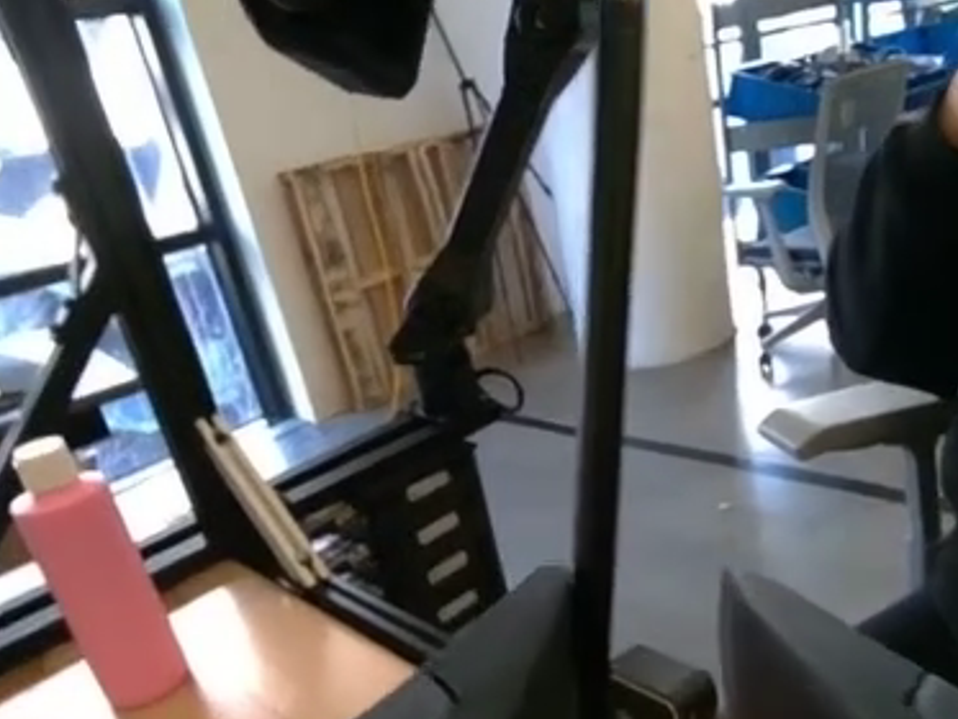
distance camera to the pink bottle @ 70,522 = 17.7 in
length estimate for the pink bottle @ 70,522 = 6.5 in
